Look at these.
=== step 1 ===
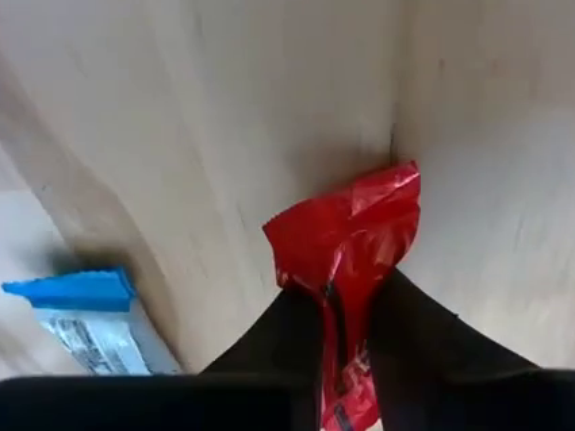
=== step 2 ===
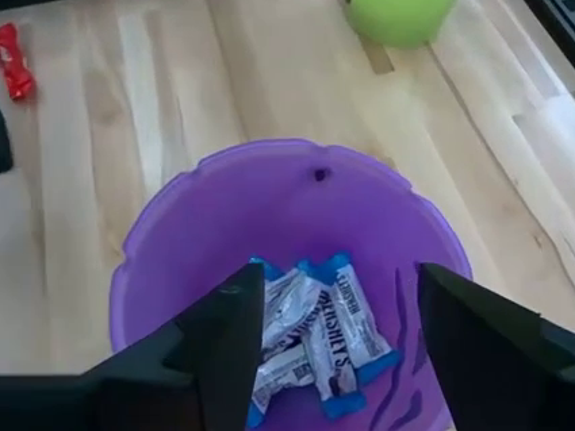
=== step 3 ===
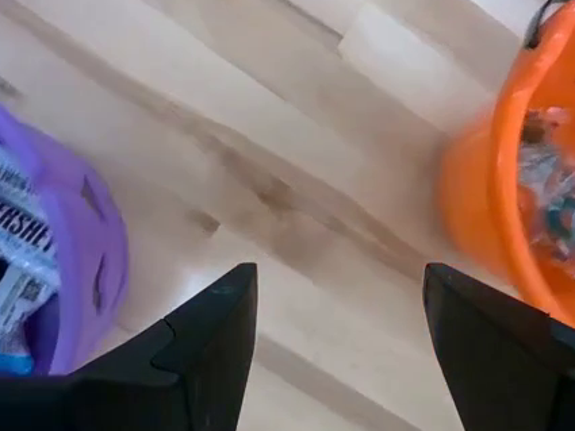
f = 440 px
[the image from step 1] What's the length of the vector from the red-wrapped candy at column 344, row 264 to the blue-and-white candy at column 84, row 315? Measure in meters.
0.077 meters
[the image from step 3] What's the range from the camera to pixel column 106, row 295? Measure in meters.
0.198 meters
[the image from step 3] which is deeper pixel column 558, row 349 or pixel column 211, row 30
pixel column 211, row 30
